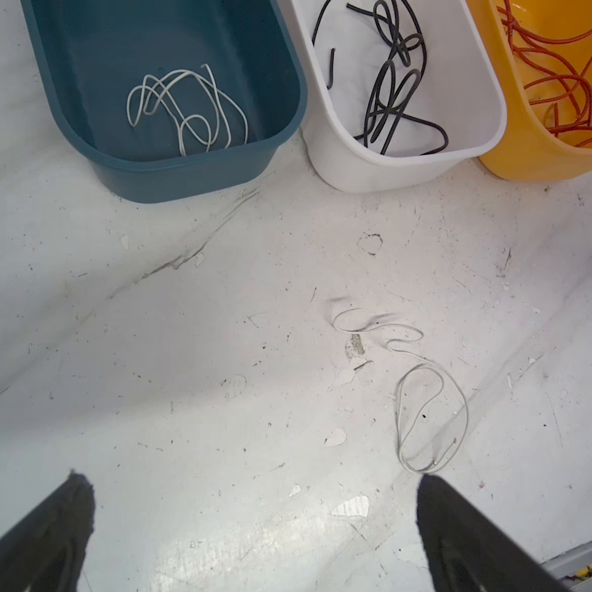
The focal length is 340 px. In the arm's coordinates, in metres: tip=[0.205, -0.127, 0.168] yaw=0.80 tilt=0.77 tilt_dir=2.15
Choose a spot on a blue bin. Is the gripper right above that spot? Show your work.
Blue bin: at (103, 43)
Spot straight below the gripper: (210, 445)
Gap right in the image ~ -0.097 m
Gap up in the image ~ 0.291 m
Image right, in the arm's axes = (cos(yaw), sin(yaw)) = (cos(0.80), sin(0.80)) = (0.697, 0.717)
Image up, in the arm's axes = (-sin(yaw), cos(yaw)) = (-0.717, 0.697)
Move = gap right * image right + gap up * image up = -0.097 * (0.697, 0.717) + 0.291 * (-0.717, 0.697) = (-0.276, 0.133) m
Target = tip + move = (0.205, -0.127) + (-0.276, 0.133) = (-0.071, 0.006) m
Distance to move = sqrt((-0.276)**2 + 0.133**2) = 0.306 m
Lined up (within 0.02 m)? 0.306 >= 0.02, so no
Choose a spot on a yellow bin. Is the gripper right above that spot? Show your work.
Yellow bin: at (528, 156)
Spot straight below the gripper: (210, 445)
Gap right in the image ~ 0.273 m
Gap up in the image ~ 0.223 m
Image right, in the arm's axes = (cos(yaw), sin(yaw)) = (cos(0.80), sin(0.80)) = (0.697, 0.717)
Image up, in the arm's axes = (-sin(yaw), cos(yaw)) = (-0.717, 0.697)
Move = gap right * image right + gap up * image up = 0.273 * (0.697, 0.717) + 0.223 * (-0.717, 0.697) = (0.030, 0.351) m
Target = tip + move = (0.205, -0.127) + (0.030, 0.351) = (0.235, 0.224) m
Distance to move = sqrt(0.030**2 + 0.351**2) = 0.352 m
Lined up (within 0.02 m)? 0.352 >= 0.02, so no
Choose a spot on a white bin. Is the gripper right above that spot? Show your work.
White bin: at (459, 100)
Spot straight below the gripper: (210, 445)
Gap right in the image ~ 0.210 m
Gap up in the image ~ 0.268 m
Image right, in the arm's axes = (cos(yaw), sin(yaw)) = (cos(0.80), sin(0.80)) = (0.697, 0.717)
Image up, in the arm's axes = (-sin(yaw), cos(yaw)) = (-0.717, 0.697)
Move = gap right * image right + gap up * image up = 0.210 * (0.697, 0.717) + 0.268 * (-0.717, 0.697) = (-0.046, 0.337) m
Target = tip + move = (0.205, -0.127) + (-0.046, 0.337) = (0.159, 0.210) m
Distance to move = sqrt((-0.046)**2 + 0.337**2) = 0.340 m
Lined up (within 0.02 m)? 0.340 >= 0.02, so no
